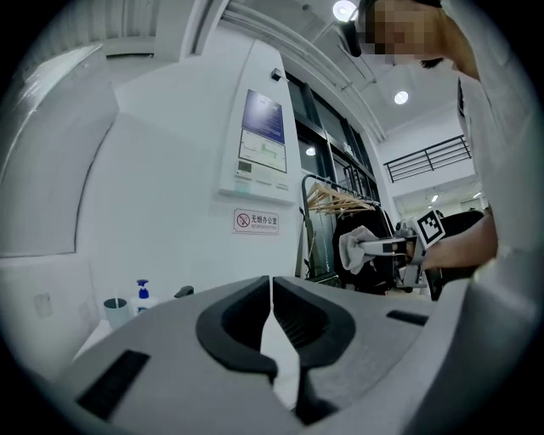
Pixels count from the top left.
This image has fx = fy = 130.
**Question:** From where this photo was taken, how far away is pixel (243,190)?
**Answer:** About 22.6 in.

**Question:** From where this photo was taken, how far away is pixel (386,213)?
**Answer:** About 36.6 in.

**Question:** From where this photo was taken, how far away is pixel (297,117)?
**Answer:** About 59.9 in.

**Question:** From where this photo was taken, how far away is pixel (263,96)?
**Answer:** About 32.1 in.

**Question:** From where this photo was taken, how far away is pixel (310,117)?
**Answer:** About 84.3 in.

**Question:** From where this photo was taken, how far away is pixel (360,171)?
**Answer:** About 107.1 in.

